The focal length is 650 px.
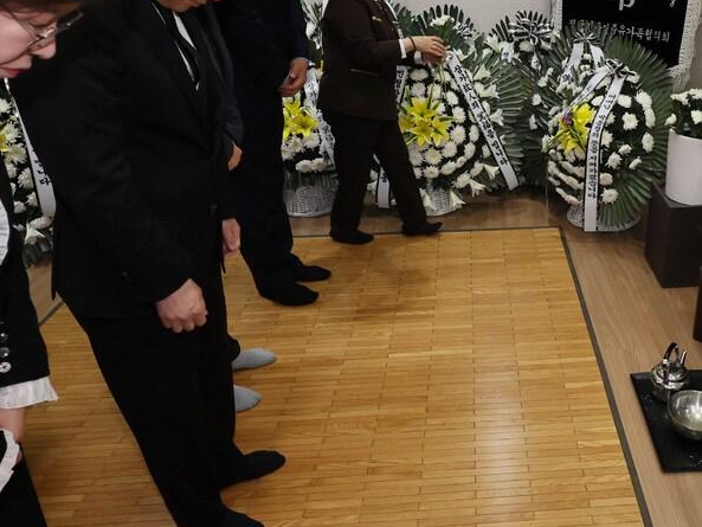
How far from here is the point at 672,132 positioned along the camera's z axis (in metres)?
2.65

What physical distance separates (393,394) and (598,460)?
31.9 inches

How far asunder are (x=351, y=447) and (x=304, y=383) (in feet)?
1.35

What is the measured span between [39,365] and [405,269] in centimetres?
218

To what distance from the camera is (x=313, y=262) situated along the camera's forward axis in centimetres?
354

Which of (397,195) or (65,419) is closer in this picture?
(65,419)

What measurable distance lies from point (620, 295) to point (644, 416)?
2.67 ft

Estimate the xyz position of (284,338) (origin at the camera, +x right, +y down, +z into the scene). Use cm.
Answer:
(-24, 30, 301)

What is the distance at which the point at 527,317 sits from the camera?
287 cm

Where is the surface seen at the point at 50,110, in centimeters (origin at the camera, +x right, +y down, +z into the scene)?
(-53, -29, 138)

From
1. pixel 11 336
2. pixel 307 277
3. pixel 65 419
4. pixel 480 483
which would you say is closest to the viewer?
pixel 11 336

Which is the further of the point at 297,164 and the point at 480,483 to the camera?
the point at 297,164

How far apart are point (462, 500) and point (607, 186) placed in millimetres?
1936

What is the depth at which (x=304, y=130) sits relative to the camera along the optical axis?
3786mm

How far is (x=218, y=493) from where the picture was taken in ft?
6.92

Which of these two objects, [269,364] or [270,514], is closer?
[270,514]

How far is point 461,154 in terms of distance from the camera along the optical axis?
3740 millimetres

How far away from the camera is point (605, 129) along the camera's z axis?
3205 millimetres

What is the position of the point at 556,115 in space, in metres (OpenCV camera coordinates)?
(1.18, -0.84, 3.51)

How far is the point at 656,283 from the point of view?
295 centimetres

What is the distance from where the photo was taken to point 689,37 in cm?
395

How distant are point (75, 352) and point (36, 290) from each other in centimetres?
76

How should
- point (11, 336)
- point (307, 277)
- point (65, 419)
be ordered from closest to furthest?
1. point (11, 336)
2. point (65, 419)
3. point (307, 277)
